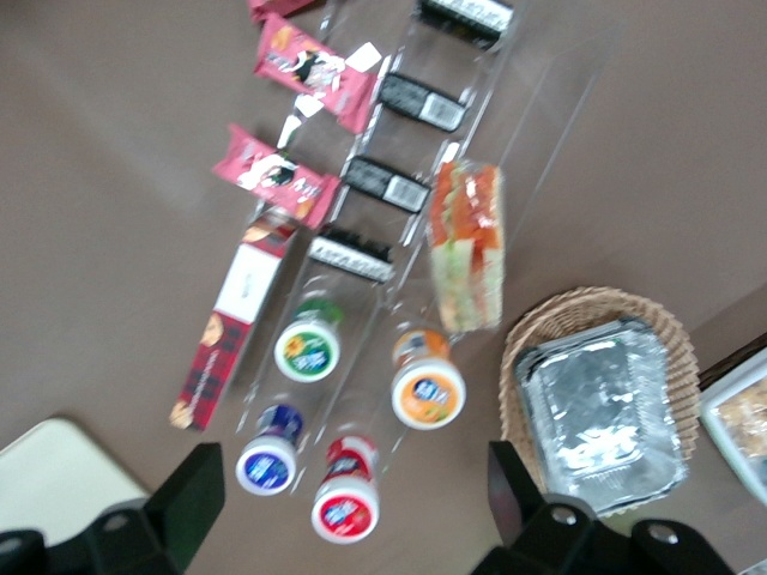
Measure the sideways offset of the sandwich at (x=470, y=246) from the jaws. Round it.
Just about 6 cm to the right.
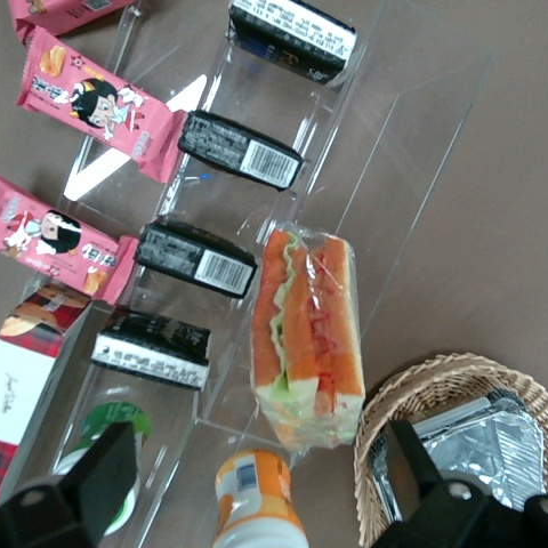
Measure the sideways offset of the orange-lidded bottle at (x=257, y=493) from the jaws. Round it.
Just about 1 cm to the left.
